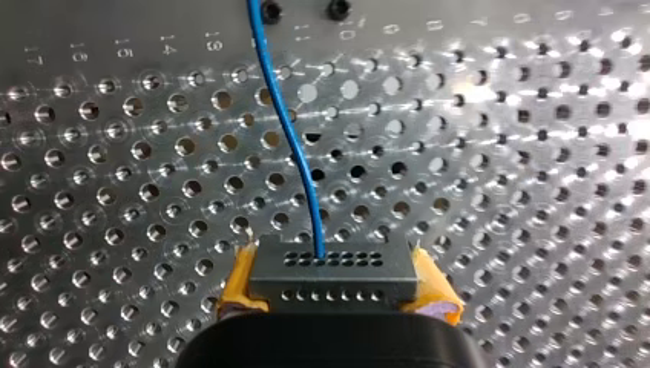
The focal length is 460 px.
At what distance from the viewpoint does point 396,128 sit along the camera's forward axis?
22.2 cm

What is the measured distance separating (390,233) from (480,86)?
82 millimetres

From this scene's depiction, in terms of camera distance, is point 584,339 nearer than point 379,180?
No

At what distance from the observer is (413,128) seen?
0.724ft

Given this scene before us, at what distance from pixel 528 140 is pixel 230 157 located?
0.472 ft

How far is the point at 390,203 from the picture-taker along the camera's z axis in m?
0.228

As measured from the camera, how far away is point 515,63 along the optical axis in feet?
0.710

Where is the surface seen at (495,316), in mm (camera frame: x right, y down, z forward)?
(89, 63, 244)

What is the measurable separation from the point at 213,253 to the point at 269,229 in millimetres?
30

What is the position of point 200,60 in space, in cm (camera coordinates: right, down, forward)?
(-5.7, -6.2, 20.9)

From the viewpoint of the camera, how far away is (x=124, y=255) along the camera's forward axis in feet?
0.744

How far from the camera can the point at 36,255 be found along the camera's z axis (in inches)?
8.83

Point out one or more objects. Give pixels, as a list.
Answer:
- blue cable (287, 129)
- grey connector (334, 276)

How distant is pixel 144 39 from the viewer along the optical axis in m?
0.206

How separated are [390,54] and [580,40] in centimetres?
8.9

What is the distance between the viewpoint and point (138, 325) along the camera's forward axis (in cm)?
23.5

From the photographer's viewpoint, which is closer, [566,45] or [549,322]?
[566,45]
